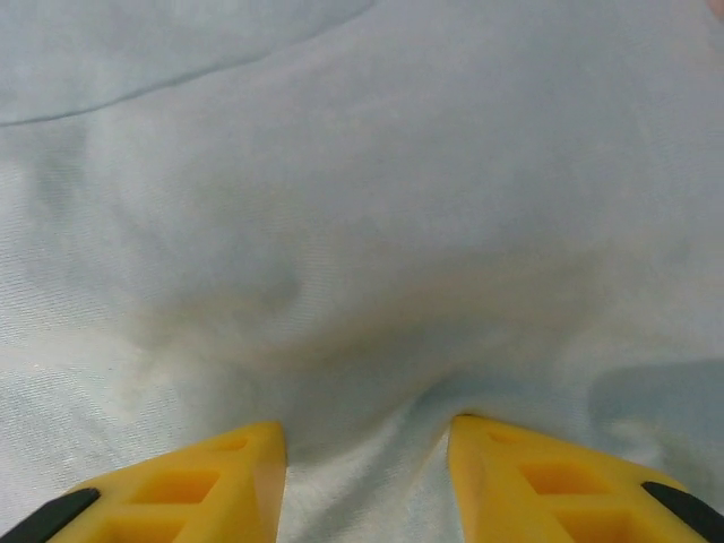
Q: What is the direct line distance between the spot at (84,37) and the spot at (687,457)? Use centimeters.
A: 14.6 cm
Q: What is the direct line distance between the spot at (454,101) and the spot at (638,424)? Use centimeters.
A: 7.4 cm
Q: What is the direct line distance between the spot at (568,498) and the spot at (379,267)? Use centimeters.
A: 4.8 cm
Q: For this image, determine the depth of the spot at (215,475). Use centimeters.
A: 7.1 cm
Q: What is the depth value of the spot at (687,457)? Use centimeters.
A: 8.8 cm
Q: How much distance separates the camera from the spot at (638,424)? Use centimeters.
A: 8.8 cm
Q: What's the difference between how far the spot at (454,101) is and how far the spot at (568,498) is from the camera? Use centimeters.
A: 2.2 cm
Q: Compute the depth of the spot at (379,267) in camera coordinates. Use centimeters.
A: 8.6 cm
